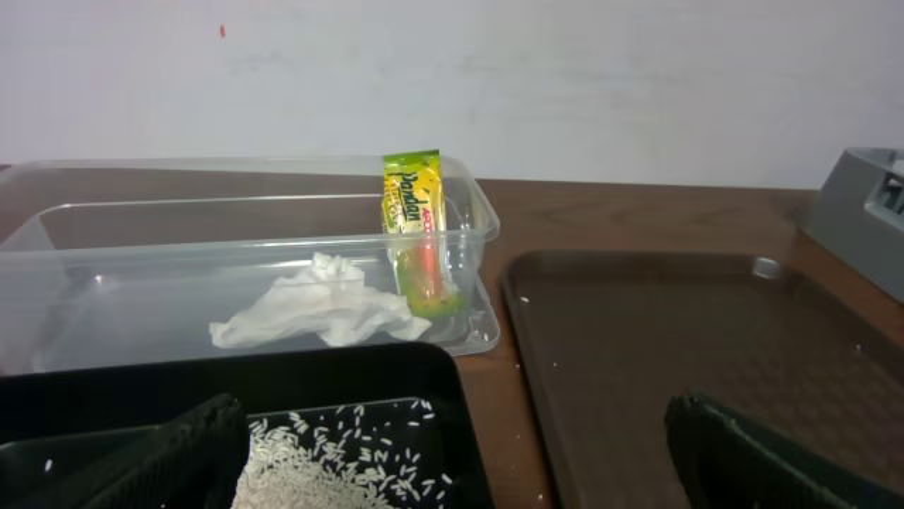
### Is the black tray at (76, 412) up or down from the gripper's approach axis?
down

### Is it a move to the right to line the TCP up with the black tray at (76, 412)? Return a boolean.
false

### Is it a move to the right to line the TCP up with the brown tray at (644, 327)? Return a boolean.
true

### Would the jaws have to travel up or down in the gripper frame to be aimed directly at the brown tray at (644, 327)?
down

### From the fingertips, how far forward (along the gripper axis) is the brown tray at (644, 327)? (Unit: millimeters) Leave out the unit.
239

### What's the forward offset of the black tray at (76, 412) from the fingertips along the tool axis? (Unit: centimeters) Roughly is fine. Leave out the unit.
12

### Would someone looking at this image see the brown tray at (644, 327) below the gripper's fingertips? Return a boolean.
false

